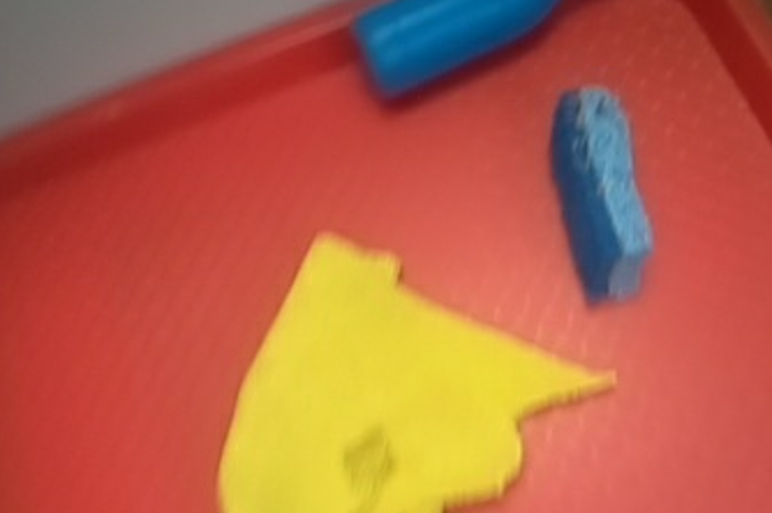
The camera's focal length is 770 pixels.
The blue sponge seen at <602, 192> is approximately 29 millimeters in width.
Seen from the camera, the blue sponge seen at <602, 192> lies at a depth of 257 millimeters.
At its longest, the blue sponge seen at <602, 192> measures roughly 77 millimeters.
